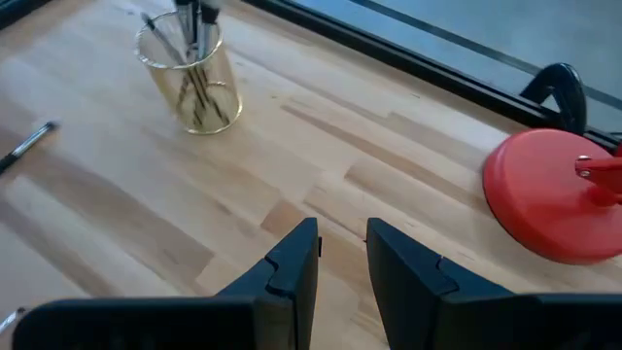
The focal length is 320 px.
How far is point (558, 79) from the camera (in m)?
0.382
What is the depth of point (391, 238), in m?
0.088
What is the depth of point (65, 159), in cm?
34.1
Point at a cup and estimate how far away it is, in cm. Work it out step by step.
Position in the image: (195, 82)
Opposite edges: (160, 92), (224, 51)
Apparent size = sqrt((224 - 160)^2 + (92 - 51)^2) = 76 px
True size: about 7.6 cm
Depth = focal length * true size / apparent size = 320 * 7.6 / 76 = 32.0 cm
